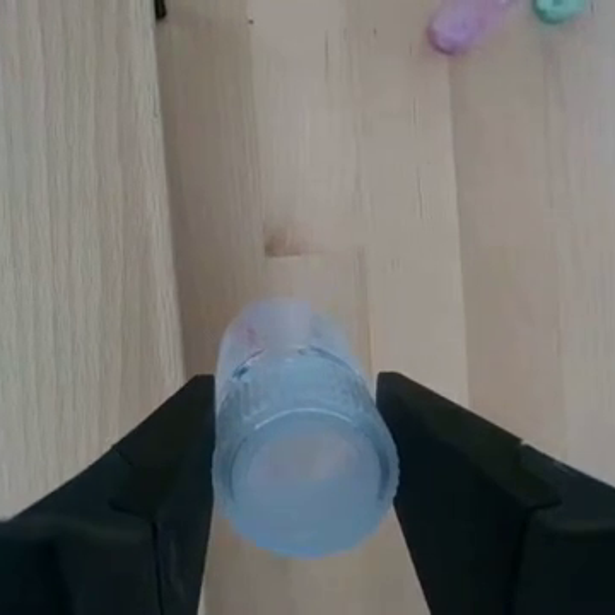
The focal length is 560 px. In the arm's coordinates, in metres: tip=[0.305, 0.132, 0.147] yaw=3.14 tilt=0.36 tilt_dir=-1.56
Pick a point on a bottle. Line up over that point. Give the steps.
Bottle: at (304, 460)
Where the gripper would land: (296, 403)
Offset right in the image ≈ 0.000 m
Offset up in the image ≈ -0.005 m
Image right, in the arm's axes = (cos(yaw), sin(yaw)) = (cos(3.14), sin(3.14)) = (-1.000, 0.002)
Image up, in the arm's axes = (-sin(yaw), cos(yaw)) = (-0.002, -1.000)
Move = offset right × image right + offset up × image up = 0.000 × (-1.000, 0.002) + (-0.005) × (-0.002, -1.000) = (0.000, 0.005) m
New position = tip + move = (0.305, 0.132) + (0.000, 0.005) = (0.305, 0.137) m
Distance to move = √(0.000² + 0.005²) = 0.005 m
Lined up before moving (within 0.02 m)? 0.005 < 0.02, so yes
